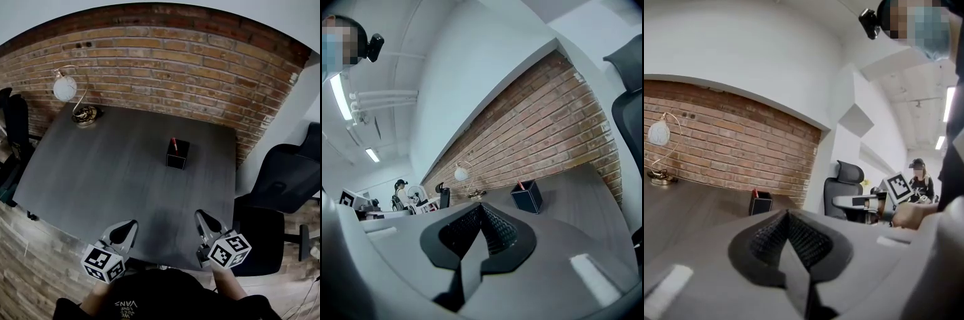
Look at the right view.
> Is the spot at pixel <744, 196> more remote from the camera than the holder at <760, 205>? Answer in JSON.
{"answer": true}
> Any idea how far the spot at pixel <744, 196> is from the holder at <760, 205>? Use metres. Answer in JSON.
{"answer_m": 0.278}
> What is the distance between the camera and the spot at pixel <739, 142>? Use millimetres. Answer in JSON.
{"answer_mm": 614}
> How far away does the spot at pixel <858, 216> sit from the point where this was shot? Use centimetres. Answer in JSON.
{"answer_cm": 22.9}
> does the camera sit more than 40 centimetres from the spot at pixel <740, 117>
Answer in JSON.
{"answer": true}
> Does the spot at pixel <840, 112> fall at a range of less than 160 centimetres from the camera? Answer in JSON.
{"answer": true}
